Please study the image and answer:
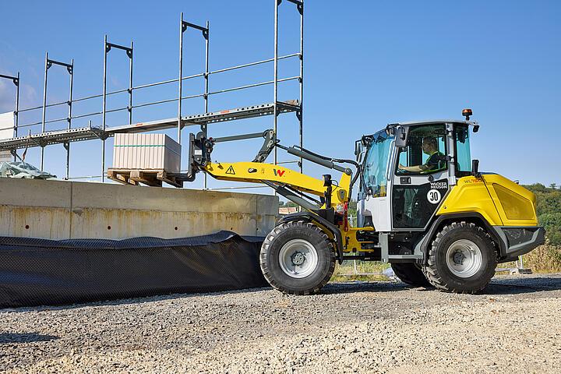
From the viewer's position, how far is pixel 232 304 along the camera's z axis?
8.58m

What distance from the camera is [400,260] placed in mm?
10070

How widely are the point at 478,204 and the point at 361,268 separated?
7.55 meters

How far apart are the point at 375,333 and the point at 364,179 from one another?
4.88 metres

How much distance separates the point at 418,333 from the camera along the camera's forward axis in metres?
6.48

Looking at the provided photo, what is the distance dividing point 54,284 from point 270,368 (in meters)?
4.70

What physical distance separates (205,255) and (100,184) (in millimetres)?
2099

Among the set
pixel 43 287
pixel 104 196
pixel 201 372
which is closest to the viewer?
pixel 201 372

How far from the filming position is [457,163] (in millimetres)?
10234

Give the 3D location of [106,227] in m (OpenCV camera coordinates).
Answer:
(-2.84, 0.65, 9.93)

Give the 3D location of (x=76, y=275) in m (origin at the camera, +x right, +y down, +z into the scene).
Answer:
(-2.94, 1.28, 8.80)

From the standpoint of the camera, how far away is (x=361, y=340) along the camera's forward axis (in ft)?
20.0

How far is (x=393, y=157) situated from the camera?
33.2 feet

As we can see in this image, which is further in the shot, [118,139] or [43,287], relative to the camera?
[118,139]

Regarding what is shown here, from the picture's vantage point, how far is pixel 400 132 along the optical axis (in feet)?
32.5

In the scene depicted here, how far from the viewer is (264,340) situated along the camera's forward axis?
244 inches

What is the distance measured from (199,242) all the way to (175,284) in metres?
0.90

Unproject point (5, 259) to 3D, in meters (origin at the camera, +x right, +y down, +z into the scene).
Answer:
(-3.73, 0.98, 8.28)

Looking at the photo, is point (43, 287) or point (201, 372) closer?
point (201, 372)

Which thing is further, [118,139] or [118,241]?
[118,139]

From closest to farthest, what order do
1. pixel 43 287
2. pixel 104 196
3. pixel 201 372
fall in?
pixel 201 372 < pixel 43 287 < pixel 104 196

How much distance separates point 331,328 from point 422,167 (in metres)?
4.29

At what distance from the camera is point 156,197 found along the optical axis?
10641 millimetres
